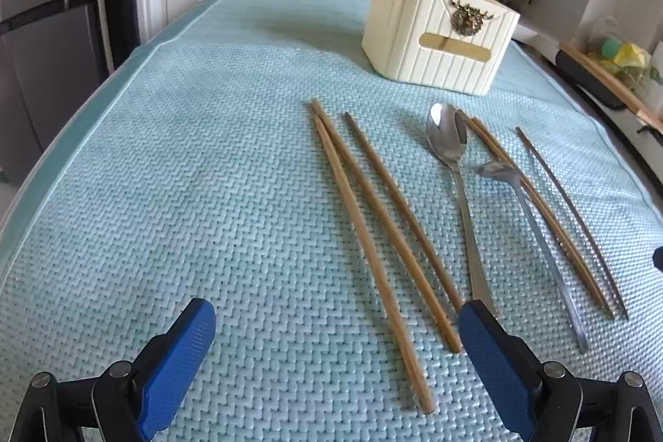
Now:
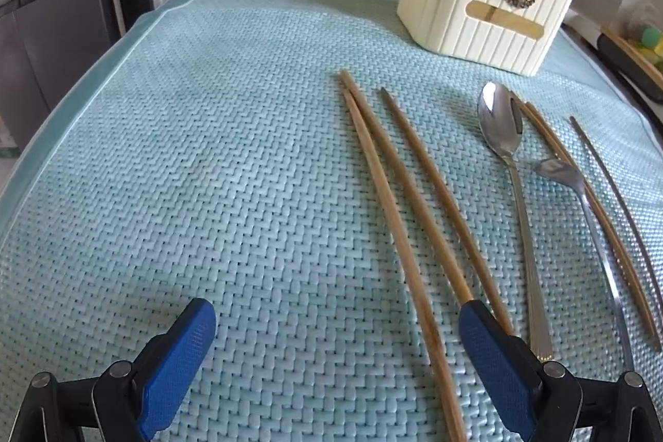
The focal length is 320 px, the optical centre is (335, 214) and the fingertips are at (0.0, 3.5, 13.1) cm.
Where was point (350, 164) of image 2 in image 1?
[320, 172]
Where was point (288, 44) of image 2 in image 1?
[267, 77]
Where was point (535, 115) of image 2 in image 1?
[480, 128]
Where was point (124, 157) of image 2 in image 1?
[134, 169]
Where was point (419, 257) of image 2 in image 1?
[375, 239]
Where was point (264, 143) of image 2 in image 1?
[251, 158]
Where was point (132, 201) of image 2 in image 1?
[145, 202]
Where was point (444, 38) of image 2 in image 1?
[401, 67]
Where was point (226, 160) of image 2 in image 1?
[221, 170]
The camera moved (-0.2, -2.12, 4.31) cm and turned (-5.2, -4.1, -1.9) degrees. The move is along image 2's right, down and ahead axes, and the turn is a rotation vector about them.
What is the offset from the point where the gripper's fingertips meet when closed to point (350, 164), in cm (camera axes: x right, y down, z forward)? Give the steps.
Same point in image 1: (320, 172)
Lens distortion: small
With the camera's turn undone = (320, 172) rotated by (5.2, 4.1, 1.9) degrees = (345, 142)
Parallax in y = 142 − 164 = -22 px
Pixels from centre = 142 − 214 = -72 px
Depth = (focal length × move down − pixels from centre × move ahead) ÷ parallax = (320 × (-2.12) − (-72) × 4.31) ÷ (-22) = (-678.4 − (-310.32)) ÷ (-22) = -368.08 ÷ (-22) = 16.7 cm
Right of the camera = (x − centre x) × depth ÷ focal length = (350 − 335) × 16.7 ÷ 320 = 0.8 cm
Down from the camera = (y − centre y) × depth ÷ focal length = (164 − 214) × 16.7 ÷ 320 = -2.6 cm
Offset = (right, down, depth) − fingertips = (0.8, -2.6, 16.7) − (0.0, 3.5, 13.1) = (0.8, -6.1, 3.6) cm
Would closing now pinch that exact spot? no
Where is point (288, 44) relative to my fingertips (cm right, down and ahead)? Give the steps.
Same point in image 1: (267, 77)
Lens distortion: too large to triangulate
Depth by eye ≈ 24.8 cm
Right of the camera ≈ -4.1 cm
Down from the camera ≈ -14.8 cm
Offset = (right, down, depth) − fingertips = (-4.1, -14.8, 24.8) − (0.0, 3.5, 13.1) = (-4.1, -18.3, 11.7) cm
Would closing now pinch that exact spot? no
